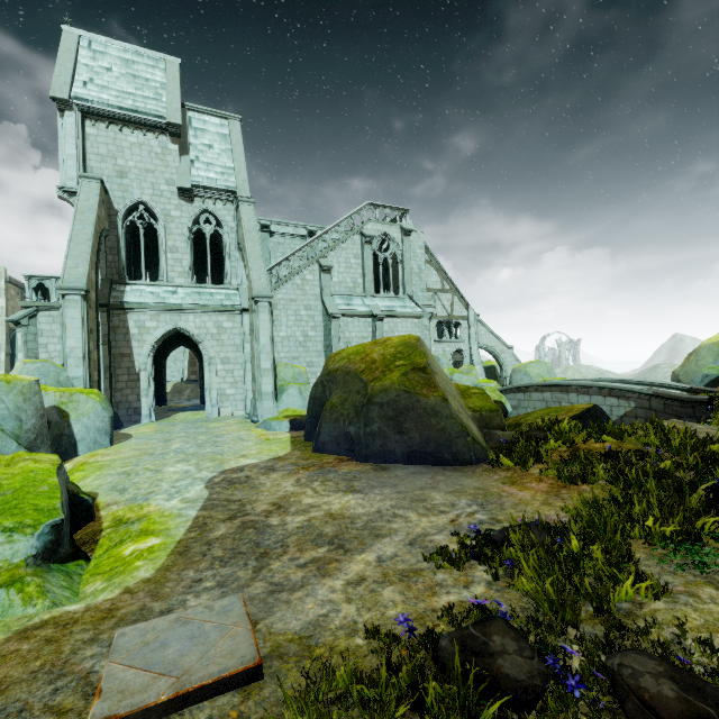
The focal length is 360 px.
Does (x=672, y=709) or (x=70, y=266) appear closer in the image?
(x=672, y=709)

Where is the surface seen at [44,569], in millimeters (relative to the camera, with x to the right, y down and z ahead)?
(-3753, 2495, 4281)

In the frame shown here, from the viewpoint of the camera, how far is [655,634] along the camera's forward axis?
8.45 feet

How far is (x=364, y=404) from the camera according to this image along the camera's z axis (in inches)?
368

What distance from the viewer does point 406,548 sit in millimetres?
4543

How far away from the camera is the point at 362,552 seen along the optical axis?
4.52 metres

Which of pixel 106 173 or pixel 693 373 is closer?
pixel 106 173

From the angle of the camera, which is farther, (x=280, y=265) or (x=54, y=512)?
(x=280, y=265)

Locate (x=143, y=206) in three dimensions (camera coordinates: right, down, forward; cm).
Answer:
(-1135, -804, 1886)

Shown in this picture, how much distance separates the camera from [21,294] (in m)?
37.6

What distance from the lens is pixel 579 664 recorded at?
238 centimetres

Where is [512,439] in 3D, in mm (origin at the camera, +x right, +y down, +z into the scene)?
(3822, 2002, 8961)

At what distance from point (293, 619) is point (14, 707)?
74.8 inches

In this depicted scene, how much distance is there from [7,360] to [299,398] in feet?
114

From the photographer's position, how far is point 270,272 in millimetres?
22047

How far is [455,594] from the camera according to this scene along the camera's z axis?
11.3 ft

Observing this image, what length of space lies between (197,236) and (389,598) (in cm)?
2796

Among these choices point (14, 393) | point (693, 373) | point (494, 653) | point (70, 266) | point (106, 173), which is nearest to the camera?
point (494, 653)

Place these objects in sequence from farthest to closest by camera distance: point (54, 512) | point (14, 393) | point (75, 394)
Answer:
1. point (75, 394)
2. point (14, 393)
3. point (54, 512)

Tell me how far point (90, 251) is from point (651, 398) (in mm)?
25451

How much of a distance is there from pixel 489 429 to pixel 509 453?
8.78 ft

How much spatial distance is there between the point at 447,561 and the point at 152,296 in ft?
62.5

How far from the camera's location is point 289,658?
2.71m
